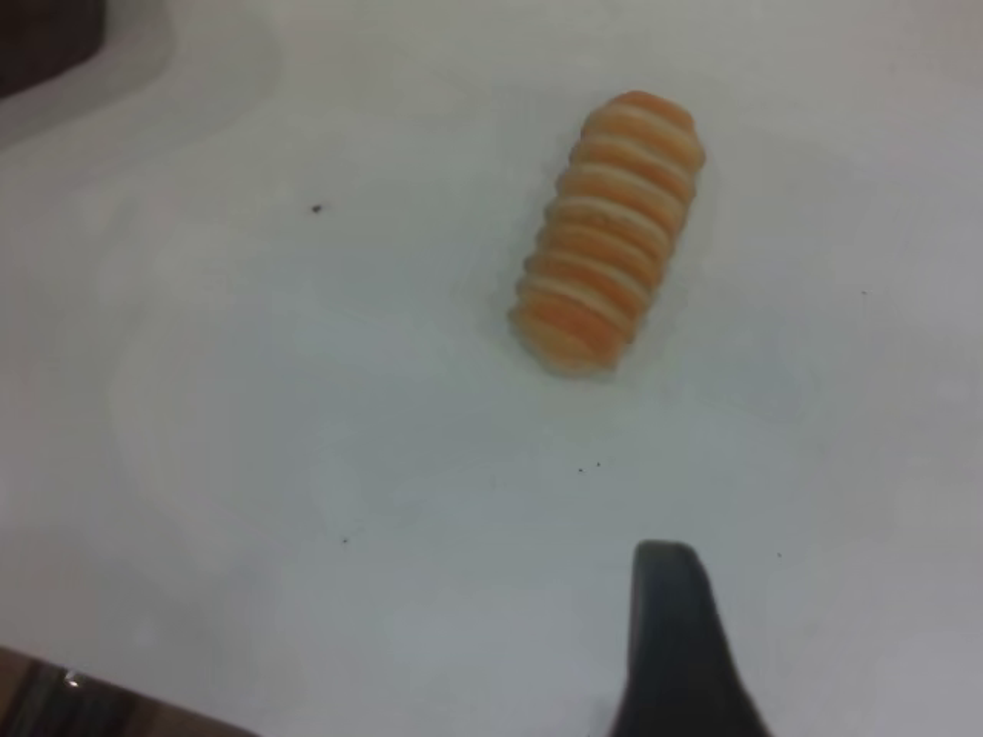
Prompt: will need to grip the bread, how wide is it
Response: 0.062 metres.

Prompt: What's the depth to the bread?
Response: 0.423 metres.

